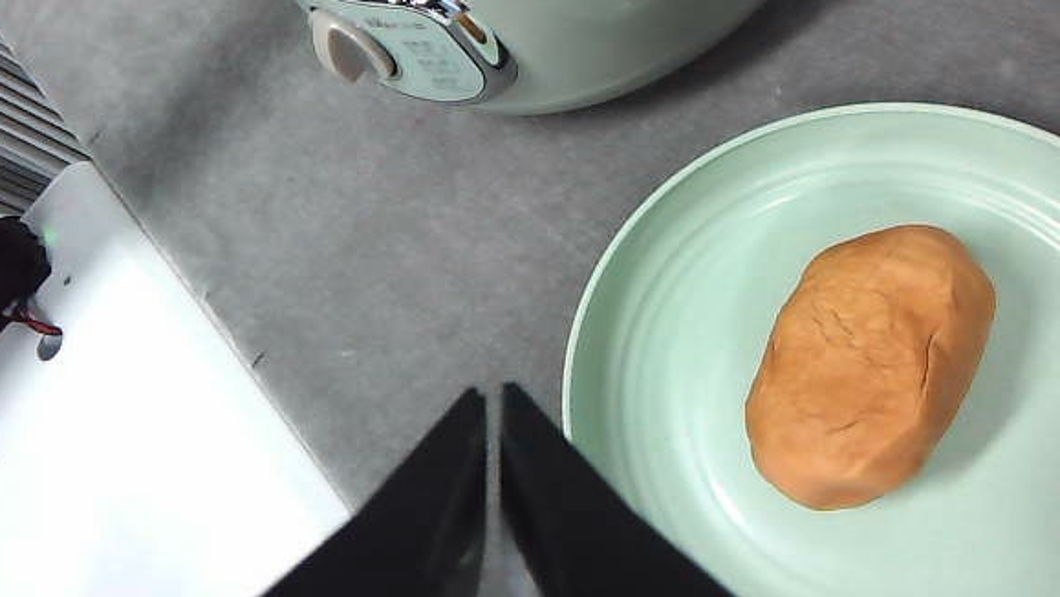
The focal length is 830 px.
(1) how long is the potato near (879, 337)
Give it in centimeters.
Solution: 9.0cm.
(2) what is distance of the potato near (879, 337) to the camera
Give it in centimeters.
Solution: 23.1cm.
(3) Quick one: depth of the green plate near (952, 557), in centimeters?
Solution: 24.8cm.
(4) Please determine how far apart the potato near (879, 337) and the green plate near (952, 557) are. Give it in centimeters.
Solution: 7.6cm.
